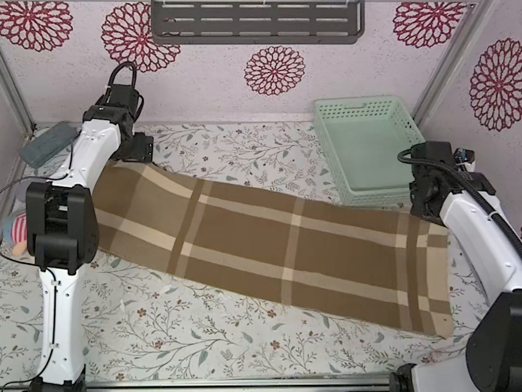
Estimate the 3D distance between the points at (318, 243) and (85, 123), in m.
0.606
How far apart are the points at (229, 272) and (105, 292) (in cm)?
27.9
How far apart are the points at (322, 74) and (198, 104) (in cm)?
36.8
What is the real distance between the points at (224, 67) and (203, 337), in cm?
69.4
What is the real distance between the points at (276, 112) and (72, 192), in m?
0.815
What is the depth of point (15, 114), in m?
1.204
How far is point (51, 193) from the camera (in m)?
0.620
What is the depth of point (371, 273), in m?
0.938
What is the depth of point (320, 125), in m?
1.133
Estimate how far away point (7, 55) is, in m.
1.091
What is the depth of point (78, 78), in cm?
114.8
